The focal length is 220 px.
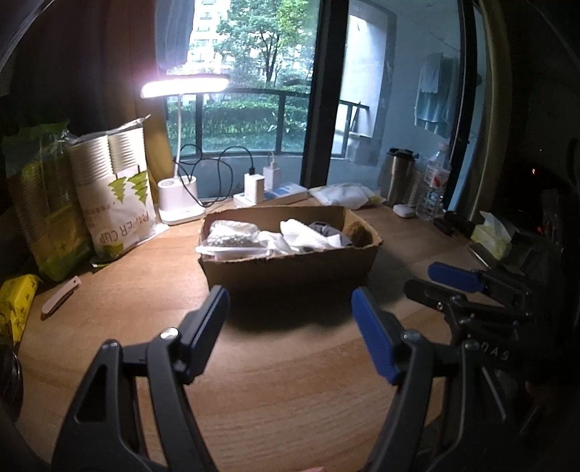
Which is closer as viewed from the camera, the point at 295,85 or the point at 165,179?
the point at 165,179

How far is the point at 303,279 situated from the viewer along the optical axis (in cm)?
30.5

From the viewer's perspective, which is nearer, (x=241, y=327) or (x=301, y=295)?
(x=241, y=327)

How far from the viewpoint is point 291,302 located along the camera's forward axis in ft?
0.96

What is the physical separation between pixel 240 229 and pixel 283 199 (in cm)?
25.9

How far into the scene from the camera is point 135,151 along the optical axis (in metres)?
0.29

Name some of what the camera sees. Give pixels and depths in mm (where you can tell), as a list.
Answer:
- lit desk lamp (181, 203): 452 mm
- tissue pack (491, 236)
- shallow cardboard box (290, 263): 275 mm
- white towel (307, 236): 321 mm

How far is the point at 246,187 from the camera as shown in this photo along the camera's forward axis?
0.49 m

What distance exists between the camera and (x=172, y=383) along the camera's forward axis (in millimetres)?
50

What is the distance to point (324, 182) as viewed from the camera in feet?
2.36

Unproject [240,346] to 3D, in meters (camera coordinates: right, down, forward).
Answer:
(-0.054, 0.128, 0.227)

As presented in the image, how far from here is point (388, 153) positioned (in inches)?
21.93

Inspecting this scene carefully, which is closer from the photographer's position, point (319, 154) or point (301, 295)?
point (301, 295)

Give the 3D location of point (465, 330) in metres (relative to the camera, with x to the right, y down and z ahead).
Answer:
(0.099, 0.054, 0.084)

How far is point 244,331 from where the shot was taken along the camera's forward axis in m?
0.24

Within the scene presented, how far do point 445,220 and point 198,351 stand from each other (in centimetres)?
71.0

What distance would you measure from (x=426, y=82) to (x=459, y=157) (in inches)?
40.19

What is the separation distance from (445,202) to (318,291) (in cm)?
114.3
